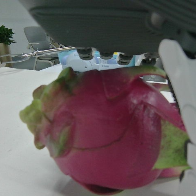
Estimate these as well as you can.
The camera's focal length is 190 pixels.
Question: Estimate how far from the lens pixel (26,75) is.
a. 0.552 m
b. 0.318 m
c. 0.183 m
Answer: a

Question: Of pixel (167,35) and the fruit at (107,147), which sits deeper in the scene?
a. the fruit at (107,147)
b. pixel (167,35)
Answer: a

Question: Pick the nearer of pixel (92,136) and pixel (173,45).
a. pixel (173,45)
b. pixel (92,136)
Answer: a

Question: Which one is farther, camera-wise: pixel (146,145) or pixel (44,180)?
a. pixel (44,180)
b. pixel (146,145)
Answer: a

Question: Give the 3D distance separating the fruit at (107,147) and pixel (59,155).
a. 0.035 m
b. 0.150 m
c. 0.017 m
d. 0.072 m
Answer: a

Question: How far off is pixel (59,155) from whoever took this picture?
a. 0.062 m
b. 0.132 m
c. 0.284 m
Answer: b

